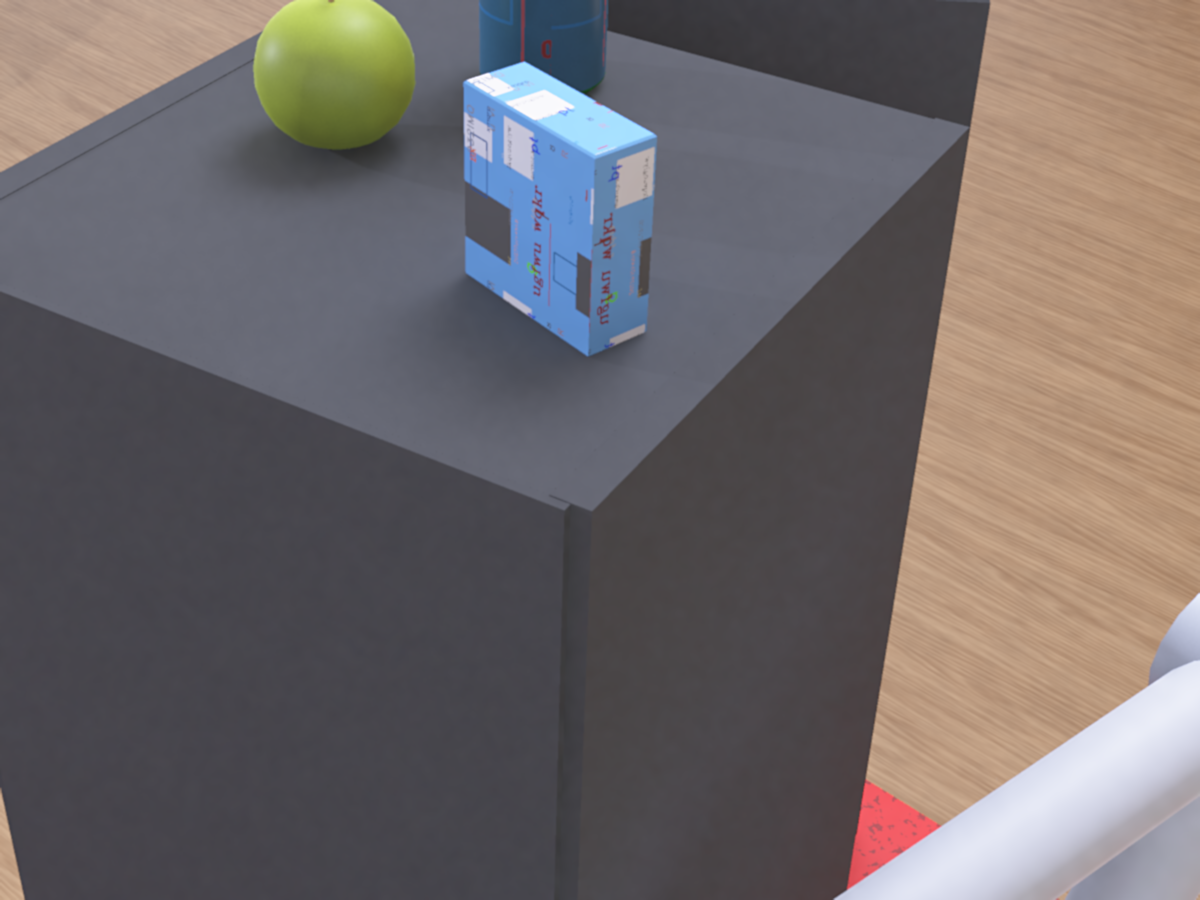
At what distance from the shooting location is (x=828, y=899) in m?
1.023

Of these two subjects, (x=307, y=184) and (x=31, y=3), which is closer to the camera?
(x=307, y=184)

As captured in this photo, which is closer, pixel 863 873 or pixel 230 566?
pixel 230 566

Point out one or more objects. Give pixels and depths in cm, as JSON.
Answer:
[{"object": "box", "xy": [558, 205], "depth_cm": 61.7}]

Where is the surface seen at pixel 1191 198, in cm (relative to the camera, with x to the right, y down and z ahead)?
(99.5, -42.3, 321.4)

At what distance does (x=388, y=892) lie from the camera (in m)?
0.723

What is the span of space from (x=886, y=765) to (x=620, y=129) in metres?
1.605

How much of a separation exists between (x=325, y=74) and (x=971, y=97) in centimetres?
35.2

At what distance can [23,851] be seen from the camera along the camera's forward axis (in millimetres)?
861

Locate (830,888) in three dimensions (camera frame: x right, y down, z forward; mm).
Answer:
(123, 234, 1018)

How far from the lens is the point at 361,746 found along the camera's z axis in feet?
2.244

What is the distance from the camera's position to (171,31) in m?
3.626

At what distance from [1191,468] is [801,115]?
1.945 meters

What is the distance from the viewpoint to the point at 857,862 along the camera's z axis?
120.9 centimetres

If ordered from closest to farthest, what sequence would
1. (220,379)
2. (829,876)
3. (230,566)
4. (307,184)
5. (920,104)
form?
(220,379)
(230,566)
(307,184)
(920,104)
(829,876)

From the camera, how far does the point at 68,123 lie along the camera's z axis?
10.844 ft

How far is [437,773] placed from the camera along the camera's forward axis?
668 millimetres

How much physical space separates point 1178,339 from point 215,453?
7.969 ft
